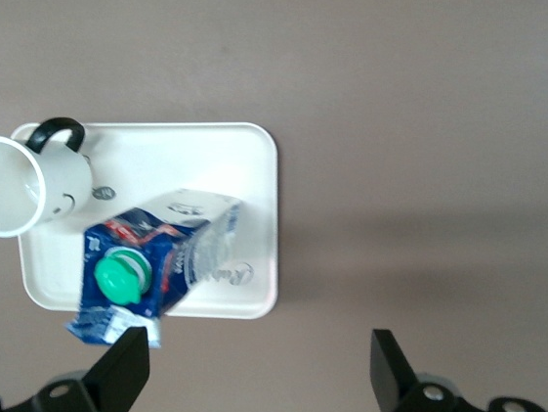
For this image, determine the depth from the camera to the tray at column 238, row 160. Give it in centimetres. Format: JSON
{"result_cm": 41.6}
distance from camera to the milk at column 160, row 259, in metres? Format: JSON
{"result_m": 0.247}
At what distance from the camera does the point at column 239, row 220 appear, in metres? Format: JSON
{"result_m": 0.427}
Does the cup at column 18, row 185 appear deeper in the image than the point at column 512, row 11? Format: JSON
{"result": true}
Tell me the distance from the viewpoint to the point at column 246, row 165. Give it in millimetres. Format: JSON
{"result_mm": 416}
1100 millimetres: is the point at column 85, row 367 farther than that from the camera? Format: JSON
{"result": false}
